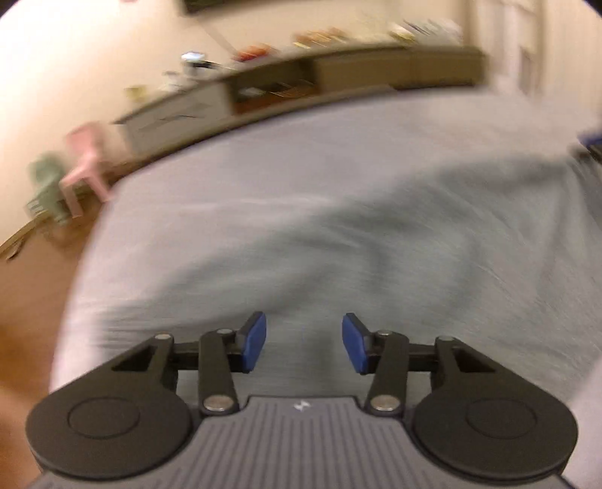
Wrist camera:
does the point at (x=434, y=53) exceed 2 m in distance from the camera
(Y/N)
N.
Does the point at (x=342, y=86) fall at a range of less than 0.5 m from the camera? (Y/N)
N.
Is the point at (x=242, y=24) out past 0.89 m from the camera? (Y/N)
Y.
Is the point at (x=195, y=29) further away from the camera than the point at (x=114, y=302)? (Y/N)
Y.
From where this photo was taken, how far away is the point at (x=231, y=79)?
The point at (x=231, y=79) sits about 1.27 m away.
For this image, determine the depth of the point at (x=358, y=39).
Depth: 1.32 m.
